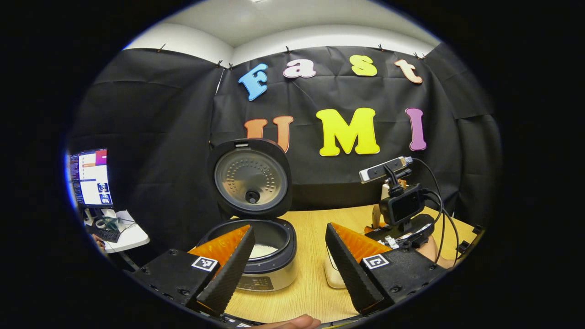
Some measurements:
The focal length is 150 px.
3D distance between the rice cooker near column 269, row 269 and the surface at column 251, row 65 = 1347 mm
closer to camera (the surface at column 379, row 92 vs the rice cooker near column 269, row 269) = the rice cooker near column 269, row 269
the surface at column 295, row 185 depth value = 814 mm
